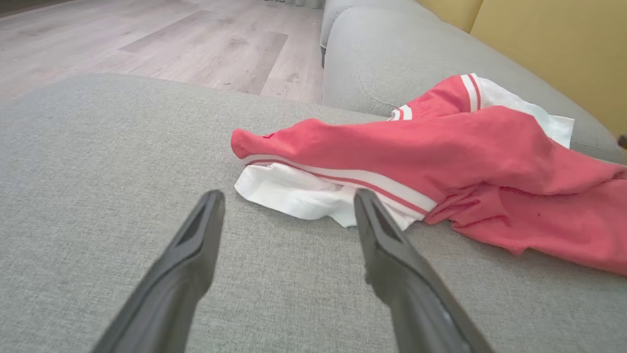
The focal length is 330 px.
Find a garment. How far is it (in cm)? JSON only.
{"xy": [462, 166], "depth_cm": 22.2}
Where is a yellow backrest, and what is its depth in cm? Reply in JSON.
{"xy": [596, 31], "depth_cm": 78.0}
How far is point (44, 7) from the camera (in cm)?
196.5
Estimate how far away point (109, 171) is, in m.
0.254
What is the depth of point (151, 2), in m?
2.464
